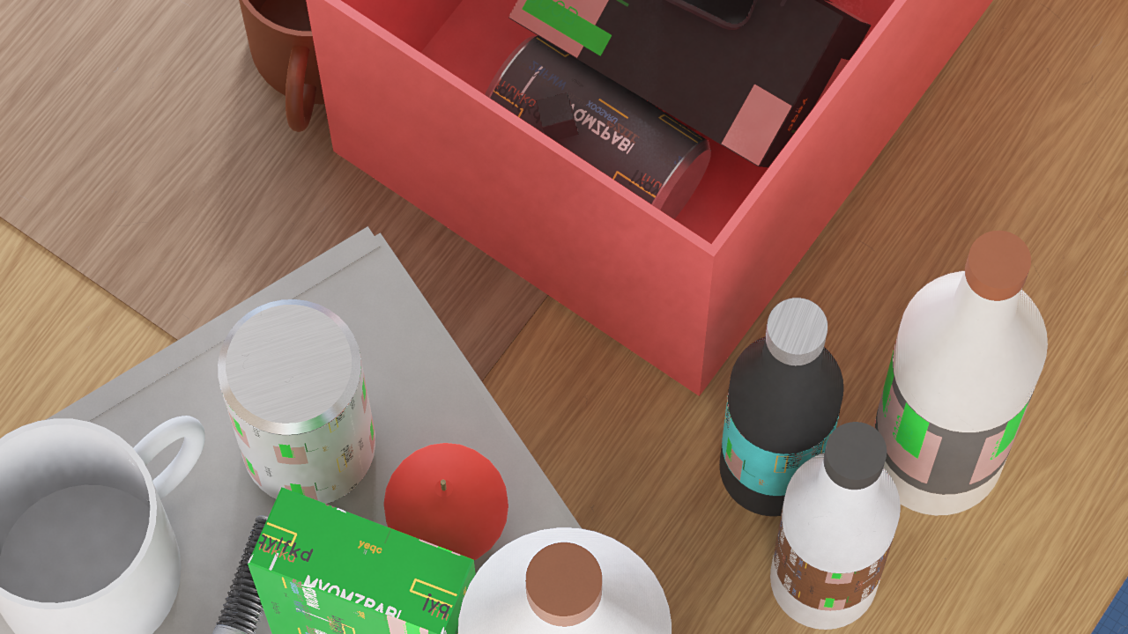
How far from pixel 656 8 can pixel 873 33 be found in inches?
7.09

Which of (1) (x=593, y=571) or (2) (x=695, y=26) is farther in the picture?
(2) (x=695, y=26)

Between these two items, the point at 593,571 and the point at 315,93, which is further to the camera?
the point at 315,93

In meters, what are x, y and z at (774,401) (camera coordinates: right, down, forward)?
(0.108, 0.043, 1.706)

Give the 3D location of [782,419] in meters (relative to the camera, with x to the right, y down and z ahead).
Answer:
(0.113, 0.053, 1.715)

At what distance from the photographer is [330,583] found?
1.419 m

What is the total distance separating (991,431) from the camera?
172.1cm

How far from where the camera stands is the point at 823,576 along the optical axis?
5.700 feet

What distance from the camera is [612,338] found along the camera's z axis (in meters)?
1.895

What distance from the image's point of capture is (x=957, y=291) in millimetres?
1633

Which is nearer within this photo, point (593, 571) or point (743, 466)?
point (593, 571)

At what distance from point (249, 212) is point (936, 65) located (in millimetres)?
407

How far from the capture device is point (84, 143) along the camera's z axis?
1.936m

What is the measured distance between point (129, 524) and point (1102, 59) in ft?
2.219

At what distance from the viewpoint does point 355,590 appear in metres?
1.418

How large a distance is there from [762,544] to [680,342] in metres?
0.126

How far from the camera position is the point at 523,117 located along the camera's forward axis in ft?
6.151

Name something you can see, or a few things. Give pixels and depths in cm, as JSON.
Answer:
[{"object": "can", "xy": [298, 400], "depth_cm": 151.4}]
